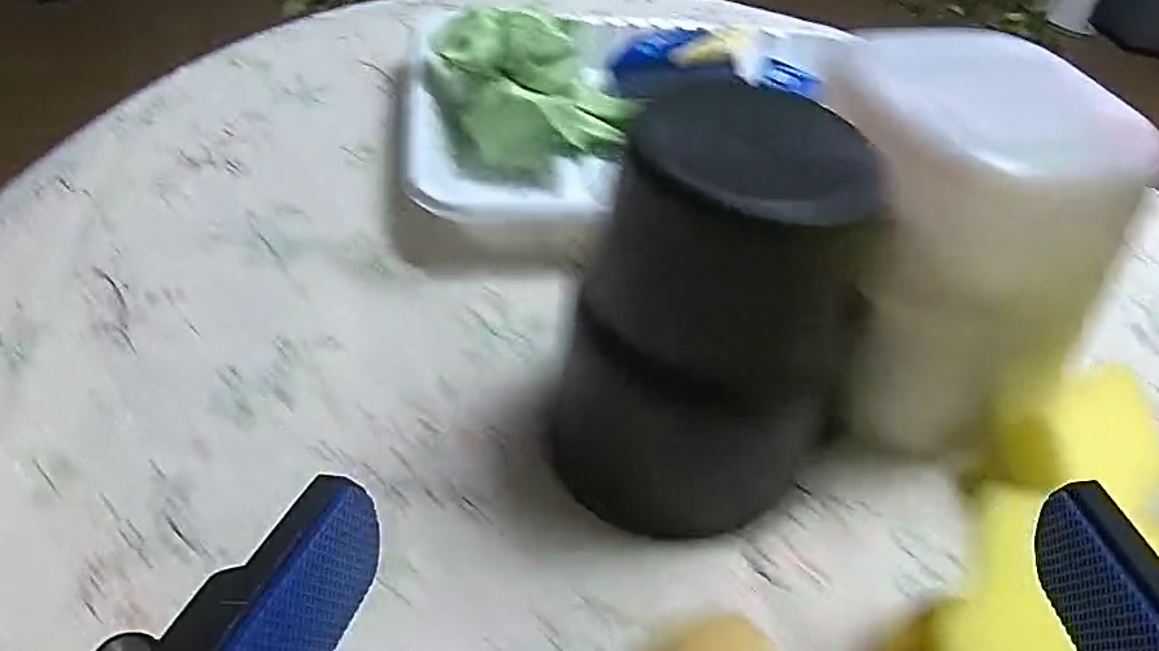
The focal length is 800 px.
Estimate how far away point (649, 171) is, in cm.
17.4
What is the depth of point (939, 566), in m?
0.234
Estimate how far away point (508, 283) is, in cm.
29.6
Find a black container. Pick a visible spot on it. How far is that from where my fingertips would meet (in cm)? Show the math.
Where the fingertips would meet: pixel (700, 468), depth ≈ 13.1 cm
Black container: pixel (748, 200), depth ≈ 17.0 cm
Forward = object depth - fingertip depth = 17.0 - 13.1 = 3.9 cm
Right of the fingertips ≈ 1.0 cm
Down from the fingertips ≈ -4.7 cm
Distance = √(forward² + right² + down²) = √(3.9² + 1.0² + (-4.7)²) = 6.2 cm
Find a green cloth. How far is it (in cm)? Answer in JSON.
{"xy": [510, 88], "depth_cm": 33.5}
